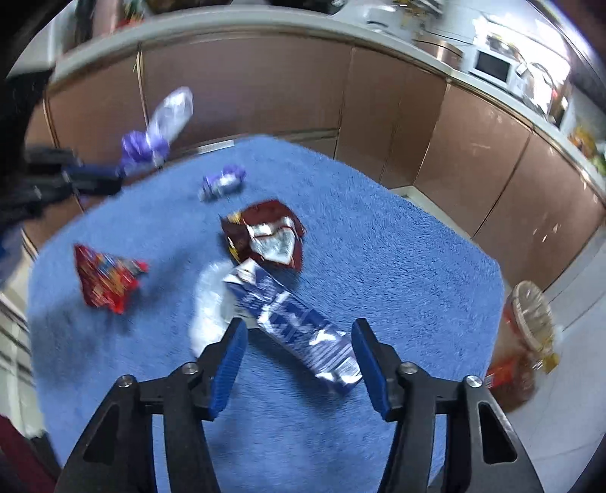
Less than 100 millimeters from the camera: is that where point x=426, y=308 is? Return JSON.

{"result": false}

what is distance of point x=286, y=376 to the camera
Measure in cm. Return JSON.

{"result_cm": 17.9}

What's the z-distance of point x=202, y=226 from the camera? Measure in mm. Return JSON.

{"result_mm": 282}

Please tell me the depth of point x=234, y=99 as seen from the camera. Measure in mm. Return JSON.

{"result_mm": 460}

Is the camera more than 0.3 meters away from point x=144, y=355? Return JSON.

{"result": false}

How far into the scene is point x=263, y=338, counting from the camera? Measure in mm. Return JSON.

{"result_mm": 199}

